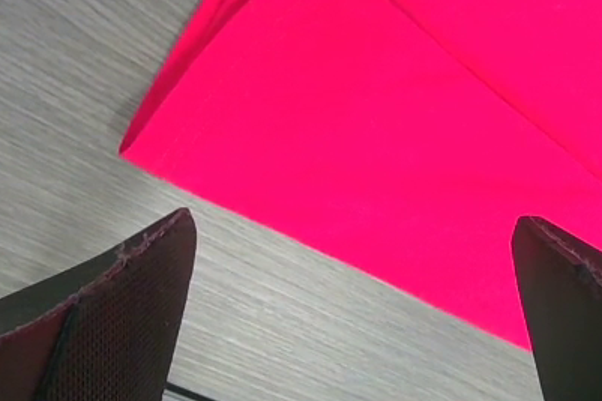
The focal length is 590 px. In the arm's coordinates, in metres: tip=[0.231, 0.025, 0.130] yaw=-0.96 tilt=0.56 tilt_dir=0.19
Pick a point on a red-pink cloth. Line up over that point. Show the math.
Red-pink cloth: pixel (562, 3)
Going straight down, the gripper lands at: (293, 95)
Error right in the image ~ 0.126 m
Error up in the image ~ 0.035 m
Image right, in the arm's axes = (cos(yaw), sin(yaw)) = (cos(-0.96), sin(-0.96)) = (0.574, -0.819)
Image up, in the arm's axes = (-sin(yaw), cos(yaw)) = (0.819, 0.574)
Move = error right * image right + error up * image up = 0.126 * (0.574, -0.819) + 0.035 * (0.819, 0.574) = (0.101, -0.083) m
Target = tip + move = (0.231, 0.025) + (0.101, -0.083) = (0.332, -0.058) m
Length of the move = sqrt(0.101**2 + (-0.083)**2) = 0.131 m
Lined up before moving (within 0.02 m)? 0.131 >= 0.02, so no
